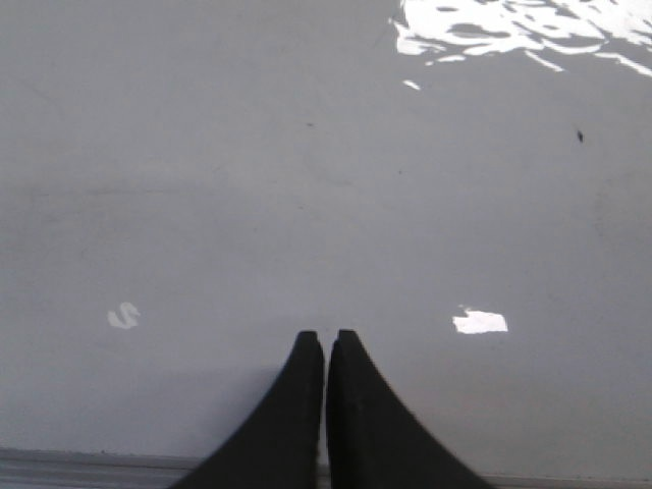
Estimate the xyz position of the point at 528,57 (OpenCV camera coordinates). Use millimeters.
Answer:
(61, -51, 154)

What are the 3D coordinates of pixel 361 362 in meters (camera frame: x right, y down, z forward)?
(0.007, 0.027, 0.097)

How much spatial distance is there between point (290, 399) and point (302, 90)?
99 millimetres

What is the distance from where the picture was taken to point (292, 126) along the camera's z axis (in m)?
0.152

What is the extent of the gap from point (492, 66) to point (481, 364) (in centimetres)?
8.8

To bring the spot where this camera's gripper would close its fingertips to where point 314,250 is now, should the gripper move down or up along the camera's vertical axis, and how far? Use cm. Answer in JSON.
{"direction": "up", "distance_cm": 2.5}

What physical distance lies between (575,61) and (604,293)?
70 millimetres

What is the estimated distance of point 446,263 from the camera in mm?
146

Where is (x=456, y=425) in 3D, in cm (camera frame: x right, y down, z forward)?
(3.7, 5.7, 14.3)

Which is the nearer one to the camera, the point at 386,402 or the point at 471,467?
the point at 386,402

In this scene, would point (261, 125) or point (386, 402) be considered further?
point (261, 125)

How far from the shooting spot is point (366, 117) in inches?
5.94

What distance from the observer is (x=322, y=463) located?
10.6 centimetres

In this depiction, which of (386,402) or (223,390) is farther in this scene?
(223,390)

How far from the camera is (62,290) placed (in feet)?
0.483

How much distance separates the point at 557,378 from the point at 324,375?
0.257 feet

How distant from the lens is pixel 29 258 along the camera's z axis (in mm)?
149

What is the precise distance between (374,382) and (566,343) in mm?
79

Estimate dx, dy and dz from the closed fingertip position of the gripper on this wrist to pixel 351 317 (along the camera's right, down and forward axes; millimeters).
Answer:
(8, -6, 29)

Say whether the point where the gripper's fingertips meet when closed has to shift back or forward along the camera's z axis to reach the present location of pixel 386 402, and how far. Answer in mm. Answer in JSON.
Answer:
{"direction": "back", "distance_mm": 33}

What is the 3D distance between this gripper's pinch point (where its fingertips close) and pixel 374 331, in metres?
0.033

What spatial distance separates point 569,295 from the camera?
0.471 ft

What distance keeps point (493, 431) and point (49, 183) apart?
0.486 feet

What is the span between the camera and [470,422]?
0.467ft

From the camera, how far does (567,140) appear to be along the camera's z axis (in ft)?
0.493
